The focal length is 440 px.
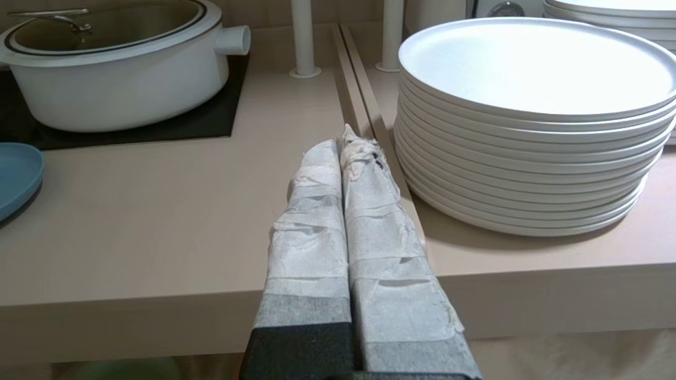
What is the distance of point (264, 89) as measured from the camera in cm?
61.8

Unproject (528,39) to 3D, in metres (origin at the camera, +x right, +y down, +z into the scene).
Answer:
(0.179, -0.142, 0.423)

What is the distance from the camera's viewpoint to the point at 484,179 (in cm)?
35.3

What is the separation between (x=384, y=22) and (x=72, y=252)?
0.537 metres

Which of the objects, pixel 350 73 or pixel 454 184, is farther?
pixel 350 73

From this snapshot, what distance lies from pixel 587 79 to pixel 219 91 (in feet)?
1.486

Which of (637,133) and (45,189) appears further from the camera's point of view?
(45,189)

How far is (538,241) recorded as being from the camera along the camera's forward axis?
14.77 inches

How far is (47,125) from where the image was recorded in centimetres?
56.7

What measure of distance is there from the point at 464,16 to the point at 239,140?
0.374 metres

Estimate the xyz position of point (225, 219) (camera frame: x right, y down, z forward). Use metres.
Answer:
(-0.105, 0.027, 0.406)

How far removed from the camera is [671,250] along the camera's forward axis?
362 mm

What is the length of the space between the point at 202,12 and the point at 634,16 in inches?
20.15

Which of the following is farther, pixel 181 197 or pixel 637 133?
pixel 181 197

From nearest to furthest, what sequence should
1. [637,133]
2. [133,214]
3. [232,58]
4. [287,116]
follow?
[637,133] → [133,214] → [287,116] → [232,58]

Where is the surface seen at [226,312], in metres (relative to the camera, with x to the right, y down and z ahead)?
(-0.090, 0.098, 0.353)

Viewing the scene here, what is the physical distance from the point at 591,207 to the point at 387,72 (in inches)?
14.98

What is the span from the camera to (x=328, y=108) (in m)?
0.576

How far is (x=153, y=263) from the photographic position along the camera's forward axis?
1.187ft

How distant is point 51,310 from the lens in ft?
1.098

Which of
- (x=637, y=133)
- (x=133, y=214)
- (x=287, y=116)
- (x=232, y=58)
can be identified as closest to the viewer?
(x=637, y=133)

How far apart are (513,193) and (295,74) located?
41.1 cm

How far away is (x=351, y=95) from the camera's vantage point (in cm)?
54.9
